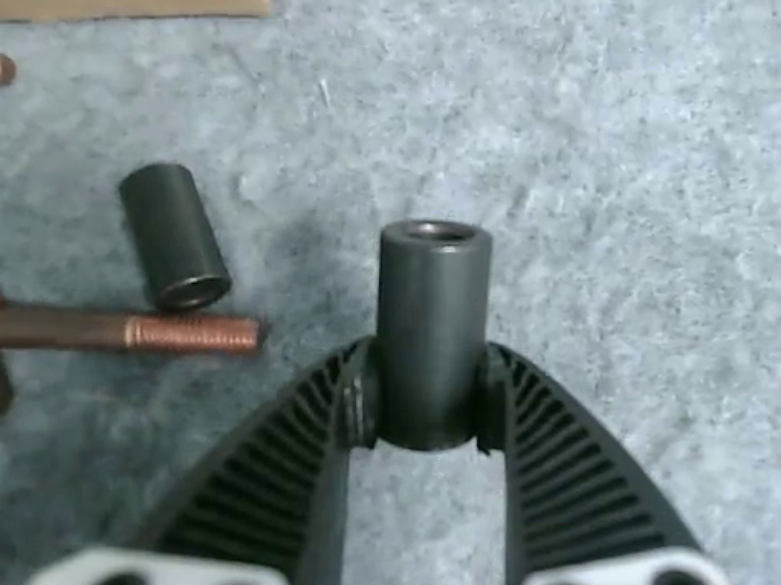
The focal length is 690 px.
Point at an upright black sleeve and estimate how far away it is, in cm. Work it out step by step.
Location: (434, 312)
Opposite edges: (426, 451), (436, 220)
Apparent span = √((436 - 426)² + (451 - 220)²) = 231 px
Actual span ≈ 4.0 cm
Depth = focal length × actual span / apparent span = 690 × 4.0 / 231 = 11.9 cm
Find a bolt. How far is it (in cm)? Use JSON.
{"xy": [119, 329], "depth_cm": 16.4}
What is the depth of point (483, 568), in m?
0.15
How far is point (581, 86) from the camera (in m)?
0.20
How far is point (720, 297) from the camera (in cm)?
17.3
